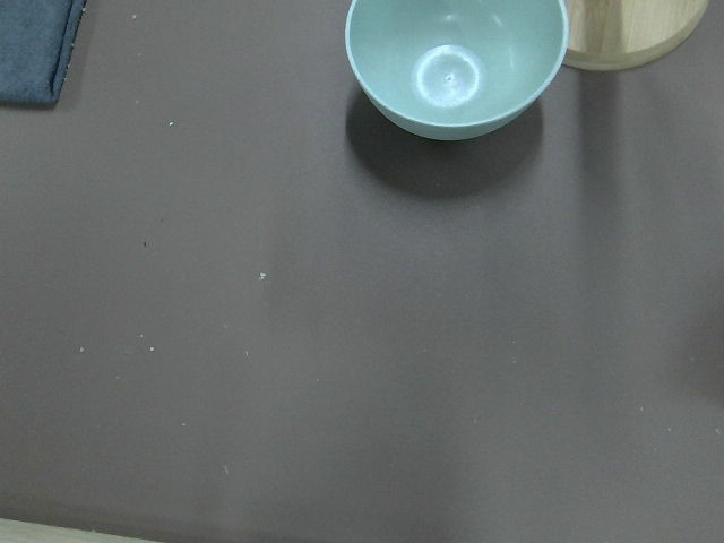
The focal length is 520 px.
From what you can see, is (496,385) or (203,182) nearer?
(496,385)

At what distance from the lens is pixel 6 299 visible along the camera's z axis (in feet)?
1.214

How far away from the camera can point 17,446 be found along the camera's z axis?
13.63 inches

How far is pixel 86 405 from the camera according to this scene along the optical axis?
348mm

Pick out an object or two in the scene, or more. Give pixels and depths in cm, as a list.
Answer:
- green bowl (455,63): 36.6 cm

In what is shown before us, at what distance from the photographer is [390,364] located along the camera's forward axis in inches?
13.16

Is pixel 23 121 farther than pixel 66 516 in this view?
Yes

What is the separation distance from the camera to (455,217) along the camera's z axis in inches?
13.83

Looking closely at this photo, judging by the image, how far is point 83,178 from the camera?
385 millimetres

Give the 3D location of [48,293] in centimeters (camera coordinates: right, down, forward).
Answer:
(-22.2, 1.7, 36.8)

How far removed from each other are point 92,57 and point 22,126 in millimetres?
76

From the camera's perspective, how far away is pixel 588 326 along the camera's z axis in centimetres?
32.8

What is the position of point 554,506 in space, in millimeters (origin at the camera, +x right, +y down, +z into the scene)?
(112, 139, 307)

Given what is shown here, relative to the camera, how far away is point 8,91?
0.395 m

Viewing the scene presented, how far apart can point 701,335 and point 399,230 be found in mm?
198

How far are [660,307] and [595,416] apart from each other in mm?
80

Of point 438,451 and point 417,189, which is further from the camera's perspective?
point 417,189

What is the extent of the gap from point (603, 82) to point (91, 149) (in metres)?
0.373
